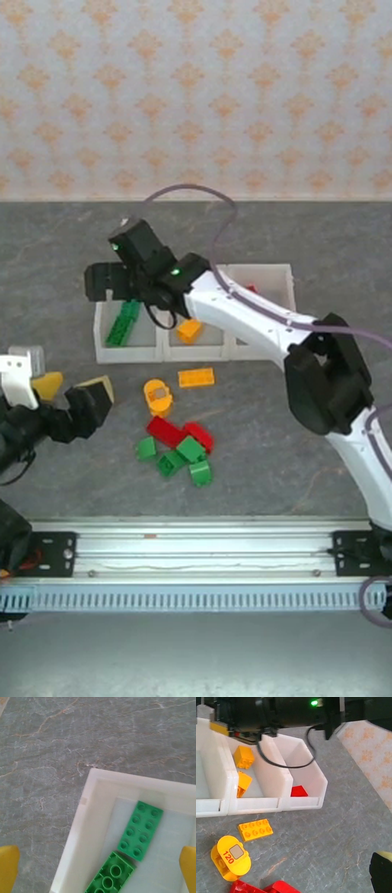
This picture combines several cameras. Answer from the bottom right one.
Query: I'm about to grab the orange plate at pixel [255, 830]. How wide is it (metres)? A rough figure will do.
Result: 0.03 m, roughly.
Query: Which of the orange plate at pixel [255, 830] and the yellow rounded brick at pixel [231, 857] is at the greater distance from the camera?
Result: The orange plate, by depth.
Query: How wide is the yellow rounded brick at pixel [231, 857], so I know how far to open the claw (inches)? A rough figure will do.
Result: roughly 2 in
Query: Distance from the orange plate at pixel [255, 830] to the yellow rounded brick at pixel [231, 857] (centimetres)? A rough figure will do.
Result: roughly 9 cm
